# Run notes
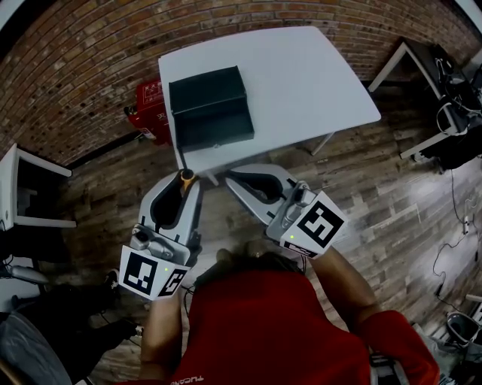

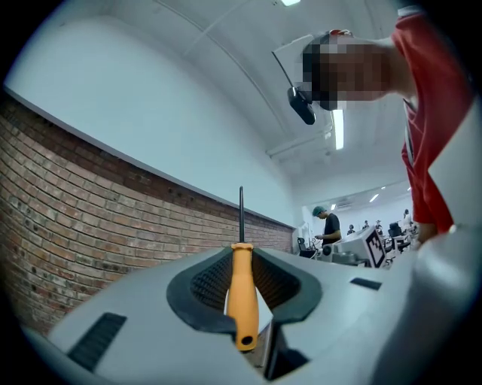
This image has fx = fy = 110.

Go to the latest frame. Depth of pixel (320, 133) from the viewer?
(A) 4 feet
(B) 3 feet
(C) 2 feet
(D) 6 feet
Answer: D
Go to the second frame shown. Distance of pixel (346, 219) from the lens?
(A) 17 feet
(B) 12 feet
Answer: B
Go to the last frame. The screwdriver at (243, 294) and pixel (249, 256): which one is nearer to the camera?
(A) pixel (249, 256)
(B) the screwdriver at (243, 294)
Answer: B
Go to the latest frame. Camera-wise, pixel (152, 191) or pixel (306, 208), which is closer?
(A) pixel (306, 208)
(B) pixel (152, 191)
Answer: B
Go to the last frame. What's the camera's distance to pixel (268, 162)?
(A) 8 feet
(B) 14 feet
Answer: A
